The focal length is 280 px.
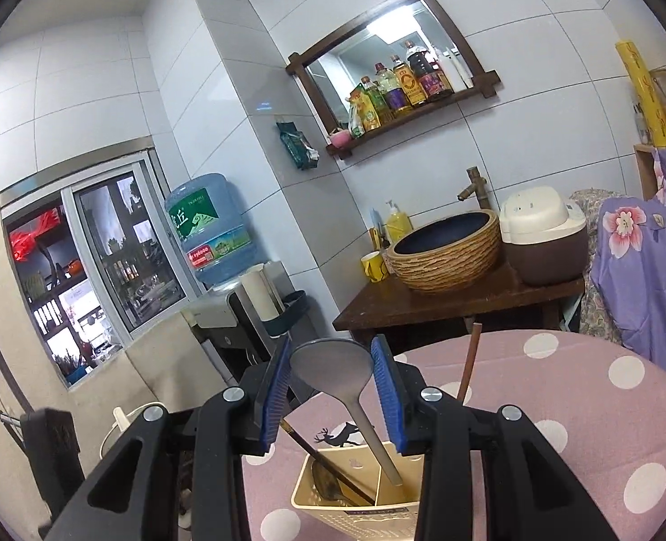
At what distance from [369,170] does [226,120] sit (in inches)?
24.79

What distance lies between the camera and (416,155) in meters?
0.99

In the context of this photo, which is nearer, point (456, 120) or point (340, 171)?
point (456, 120)

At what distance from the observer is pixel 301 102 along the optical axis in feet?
3.55

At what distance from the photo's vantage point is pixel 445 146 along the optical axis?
3.004 feet

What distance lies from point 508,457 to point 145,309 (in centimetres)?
122.2

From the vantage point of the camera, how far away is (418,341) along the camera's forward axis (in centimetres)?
94.5

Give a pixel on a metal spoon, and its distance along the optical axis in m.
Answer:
[331, 364], 0.119 m

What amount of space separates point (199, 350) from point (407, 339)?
83.8cm

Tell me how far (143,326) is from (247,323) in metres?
0.49

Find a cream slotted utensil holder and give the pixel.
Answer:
(376, 521)

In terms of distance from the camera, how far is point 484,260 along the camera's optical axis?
2.228 feet

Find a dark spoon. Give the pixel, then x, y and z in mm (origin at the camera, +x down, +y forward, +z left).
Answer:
(325, 481), at (215, 221, 8)

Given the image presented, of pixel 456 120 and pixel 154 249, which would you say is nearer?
pixel 456 120

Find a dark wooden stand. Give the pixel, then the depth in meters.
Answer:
[421,306], 0.758 meters

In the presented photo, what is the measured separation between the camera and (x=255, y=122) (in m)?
0.85

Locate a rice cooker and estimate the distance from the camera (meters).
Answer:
[542,234], 0.460 meters

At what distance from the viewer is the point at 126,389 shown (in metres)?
0.74

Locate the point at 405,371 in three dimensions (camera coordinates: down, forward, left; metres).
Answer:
(0.037, 0.095, -0.027)

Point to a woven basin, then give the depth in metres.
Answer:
(447,251), 0.670 metres

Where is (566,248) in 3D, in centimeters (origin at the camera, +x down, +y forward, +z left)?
(-4.8, 43.9, -50.9)

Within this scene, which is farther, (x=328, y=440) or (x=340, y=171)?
(x=340, y=171)

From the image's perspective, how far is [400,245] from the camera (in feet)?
3.06
